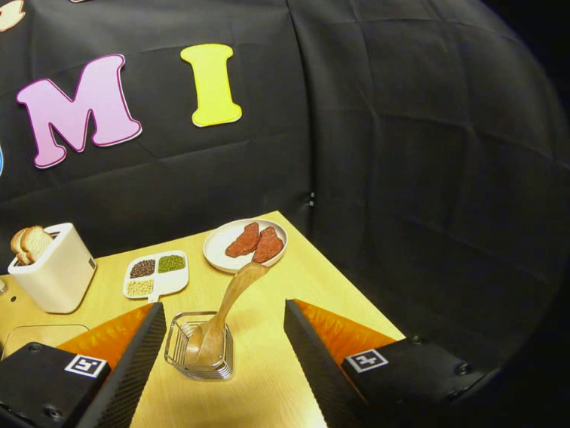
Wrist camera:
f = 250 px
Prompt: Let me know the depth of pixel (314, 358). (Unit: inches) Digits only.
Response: 3.7

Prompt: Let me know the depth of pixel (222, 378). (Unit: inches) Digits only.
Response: 10.4

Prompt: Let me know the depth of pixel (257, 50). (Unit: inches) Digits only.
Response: 25.7

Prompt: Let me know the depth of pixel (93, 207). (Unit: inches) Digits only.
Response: 22.0

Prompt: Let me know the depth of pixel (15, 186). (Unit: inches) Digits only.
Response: 14.6

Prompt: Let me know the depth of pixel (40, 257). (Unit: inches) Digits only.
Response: 11.6

